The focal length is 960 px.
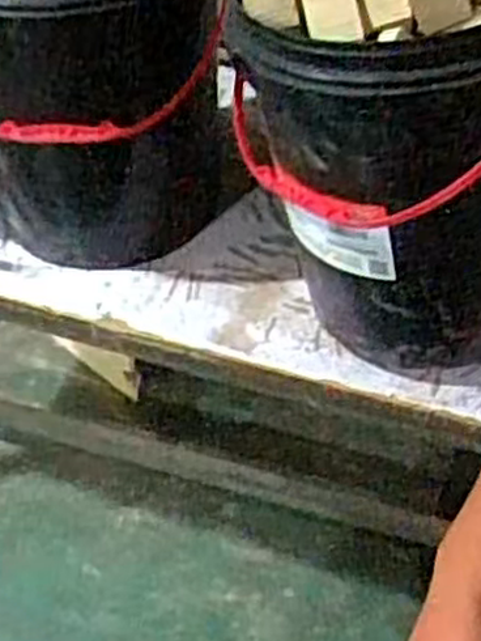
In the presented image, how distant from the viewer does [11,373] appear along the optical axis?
211.6 cm

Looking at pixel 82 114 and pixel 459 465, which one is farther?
pixel 459 465

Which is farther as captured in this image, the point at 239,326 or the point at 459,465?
the point at 459,465

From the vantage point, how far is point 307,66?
2.433 ft

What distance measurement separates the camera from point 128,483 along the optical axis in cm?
188.2

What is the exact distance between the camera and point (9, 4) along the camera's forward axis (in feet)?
2.87

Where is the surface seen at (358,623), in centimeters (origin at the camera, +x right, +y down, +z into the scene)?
(20.7, 52.9, 165.0)

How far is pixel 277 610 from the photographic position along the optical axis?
167.0cm

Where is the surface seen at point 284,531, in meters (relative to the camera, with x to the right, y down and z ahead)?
(0.083, 0.400, 1.796)

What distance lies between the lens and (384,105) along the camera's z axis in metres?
0.74

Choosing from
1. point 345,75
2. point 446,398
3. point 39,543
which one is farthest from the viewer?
point 39,543

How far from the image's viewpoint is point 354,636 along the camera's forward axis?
1.63 m

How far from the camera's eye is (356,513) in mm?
1662

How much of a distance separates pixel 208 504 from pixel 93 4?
1.16 meters

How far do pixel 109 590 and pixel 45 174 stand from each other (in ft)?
3.04

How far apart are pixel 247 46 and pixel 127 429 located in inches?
49.26

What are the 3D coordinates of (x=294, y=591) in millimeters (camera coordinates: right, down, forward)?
(98, 488, 1702)

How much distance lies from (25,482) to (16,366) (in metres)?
0.33

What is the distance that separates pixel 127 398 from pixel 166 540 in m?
0.37

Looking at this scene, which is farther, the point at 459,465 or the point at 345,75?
the point at 459,465

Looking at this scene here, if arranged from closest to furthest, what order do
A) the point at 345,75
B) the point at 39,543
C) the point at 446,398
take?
the point at 345,75 → the point at 446,398 → the point at 39,543

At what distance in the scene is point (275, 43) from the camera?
29.77 inches

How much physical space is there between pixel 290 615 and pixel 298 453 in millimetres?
309
